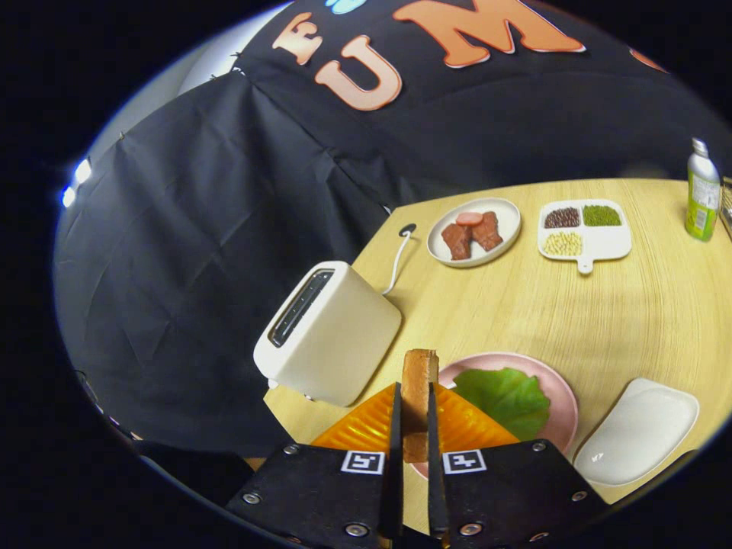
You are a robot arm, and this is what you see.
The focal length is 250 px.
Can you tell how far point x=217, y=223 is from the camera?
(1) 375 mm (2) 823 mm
2
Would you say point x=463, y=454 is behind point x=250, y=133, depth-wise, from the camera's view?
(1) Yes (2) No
2
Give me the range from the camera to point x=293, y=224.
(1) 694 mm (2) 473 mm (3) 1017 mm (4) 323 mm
3
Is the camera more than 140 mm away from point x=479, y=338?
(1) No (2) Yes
2
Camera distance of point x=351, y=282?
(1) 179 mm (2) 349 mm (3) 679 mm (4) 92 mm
2
